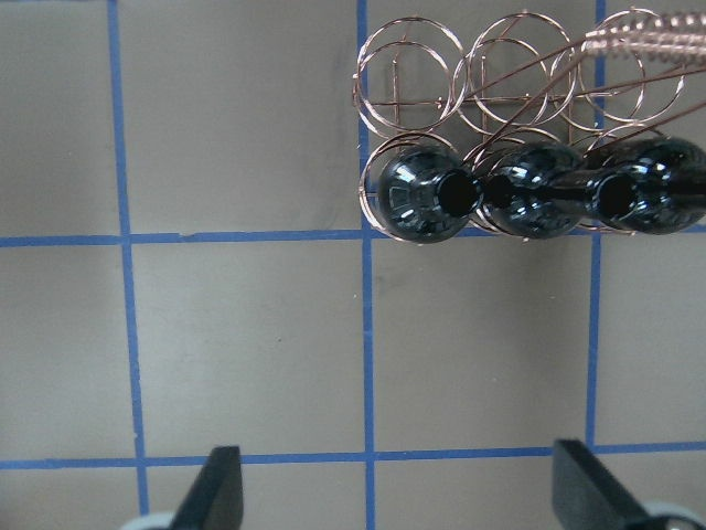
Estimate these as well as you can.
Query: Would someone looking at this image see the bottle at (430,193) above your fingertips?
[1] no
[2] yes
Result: 2
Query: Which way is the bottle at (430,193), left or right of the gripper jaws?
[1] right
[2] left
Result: 1
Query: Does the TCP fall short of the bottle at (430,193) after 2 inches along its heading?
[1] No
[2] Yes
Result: 2
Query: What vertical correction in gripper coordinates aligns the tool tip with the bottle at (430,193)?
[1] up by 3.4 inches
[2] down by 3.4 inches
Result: 1
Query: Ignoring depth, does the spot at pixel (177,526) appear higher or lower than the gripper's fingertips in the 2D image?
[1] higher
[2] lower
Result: 2
